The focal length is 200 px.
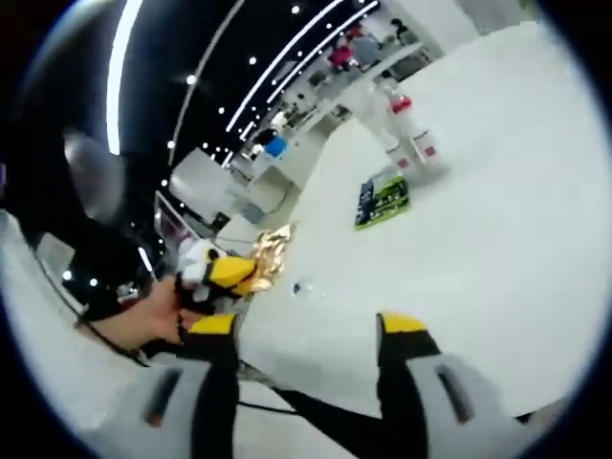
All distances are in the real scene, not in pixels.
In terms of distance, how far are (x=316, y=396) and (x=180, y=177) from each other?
4.840 metres

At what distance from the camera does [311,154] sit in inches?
106.41

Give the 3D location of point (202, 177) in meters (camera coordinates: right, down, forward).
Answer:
(-2.417, -1.142, 4.068)

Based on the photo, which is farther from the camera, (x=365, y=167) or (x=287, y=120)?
(x=287, y=120)

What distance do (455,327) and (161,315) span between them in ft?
1.155

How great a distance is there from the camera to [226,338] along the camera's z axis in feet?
0.261

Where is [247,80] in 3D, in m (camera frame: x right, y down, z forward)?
(-1.379, -3.356, 3.549)

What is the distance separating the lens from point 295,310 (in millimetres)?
347

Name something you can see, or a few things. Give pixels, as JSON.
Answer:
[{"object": "wide white worktop", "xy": [497, 239]}]

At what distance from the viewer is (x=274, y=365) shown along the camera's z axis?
0.281m

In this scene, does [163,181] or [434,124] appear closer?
[434,124]

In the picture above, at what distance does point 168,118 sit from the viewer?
2.414 m

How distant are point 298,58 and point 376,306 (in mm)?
5940

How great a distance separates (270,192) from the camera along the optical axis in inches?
149.07

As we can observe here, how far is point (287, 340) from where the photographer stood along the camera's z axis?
306mm

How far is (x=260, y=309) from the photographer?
0.448 m

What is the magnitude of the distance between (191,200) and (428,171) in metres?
4.854

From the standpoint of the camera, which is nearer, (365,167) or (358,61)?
(365,167)
